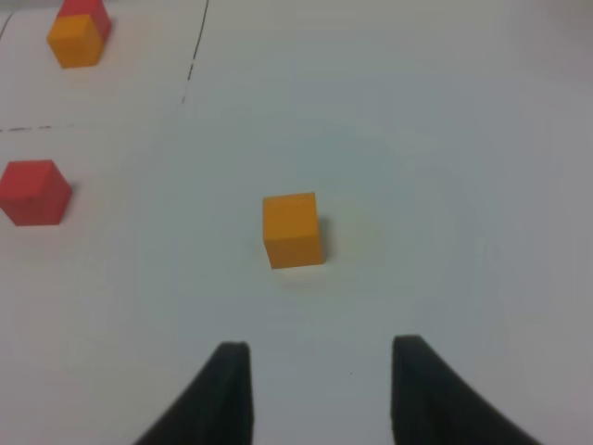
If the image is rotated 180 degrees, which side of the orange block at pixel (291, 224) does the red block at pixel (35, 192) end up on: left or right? right
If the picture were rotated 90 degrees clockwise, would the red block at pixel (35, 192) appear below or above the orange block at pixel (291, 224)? above
